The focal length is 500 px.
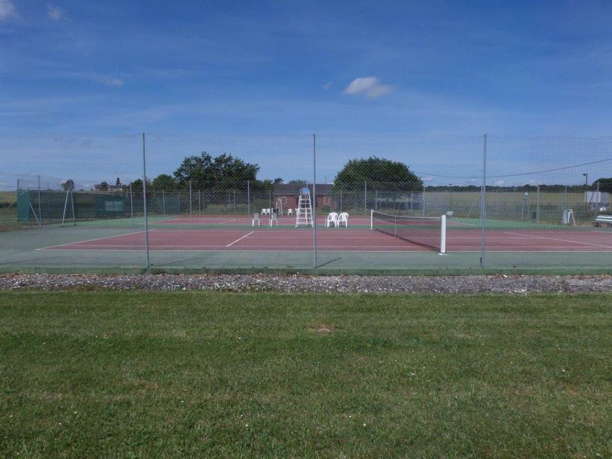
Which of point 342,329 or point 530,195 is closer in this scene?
point 342,329

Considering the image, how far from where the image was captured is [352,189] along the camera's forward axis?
25922mm

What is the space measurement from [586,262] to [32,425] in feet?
41.1

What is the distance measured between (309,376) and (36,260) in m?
10.0

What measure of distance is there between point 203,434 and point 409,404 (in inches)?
68.5

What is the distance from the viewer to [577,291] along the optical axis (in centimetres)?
909

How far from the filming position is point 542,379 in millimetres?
4852

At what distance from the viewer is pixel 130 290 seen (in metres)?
9.24

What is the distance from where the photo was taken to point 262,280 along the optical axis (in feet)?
32.4

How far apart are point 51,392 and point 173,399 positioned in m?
1.14

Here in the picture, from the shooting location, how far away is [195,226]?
25.4 m

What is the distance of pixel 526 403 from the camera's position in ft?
14.2

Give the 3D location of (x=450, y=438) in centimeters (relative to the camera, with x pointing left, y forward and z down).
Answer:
(-108, 373, 156)

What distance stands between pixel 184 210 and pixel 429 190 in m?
12.2

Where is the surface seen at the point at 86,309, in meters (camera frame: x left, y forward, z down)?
(3.34, 7.64, 1.22)

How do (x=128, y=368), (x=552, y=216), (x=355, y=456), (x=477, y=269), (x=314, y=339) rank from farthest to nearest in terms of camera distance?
(x=552, y=216), (x=477, y=269), (x=314, y=339), (x=128, y=368), (x=355, y=456)

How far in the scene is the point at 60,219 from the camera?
92.5ft

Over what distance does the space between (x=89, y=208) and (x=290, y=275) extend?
23054 mm

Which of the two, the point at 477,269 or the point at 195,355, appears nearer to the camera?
the point at 195,355

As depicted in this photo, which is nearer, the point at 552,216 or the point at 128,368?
the point at 128,368

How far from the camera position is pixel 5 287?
9.35 m

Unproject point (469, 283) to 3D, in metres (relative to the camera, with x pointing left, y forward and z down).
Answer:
(-3.12, 9.55, 1.03)

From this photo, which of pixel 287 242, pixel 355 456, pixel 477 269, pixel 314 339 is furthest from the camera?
pixel 287 242
